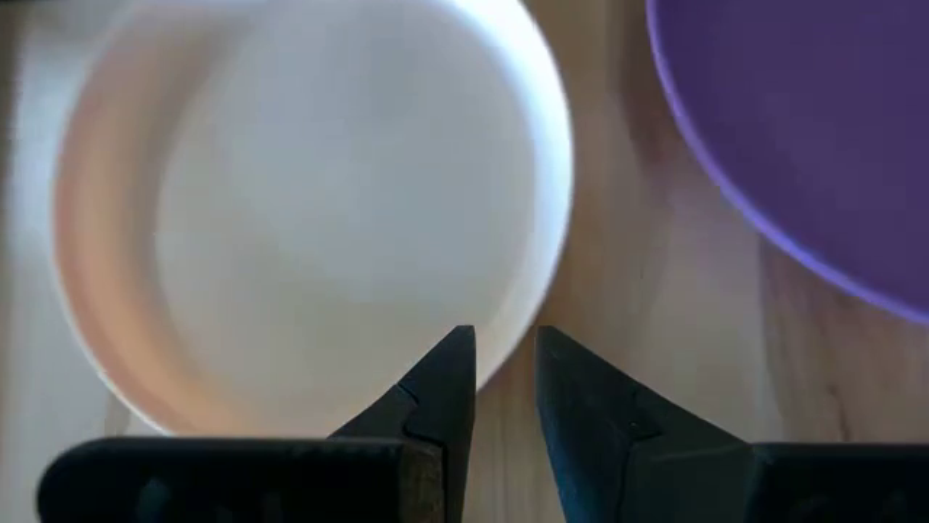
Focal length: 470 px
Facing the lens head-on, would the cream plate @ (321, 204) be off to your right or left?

Right.

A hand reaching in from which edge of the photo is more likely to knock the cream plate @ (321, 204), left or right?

Left.

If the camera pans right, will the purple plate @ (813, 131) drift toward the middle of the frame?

Yes.

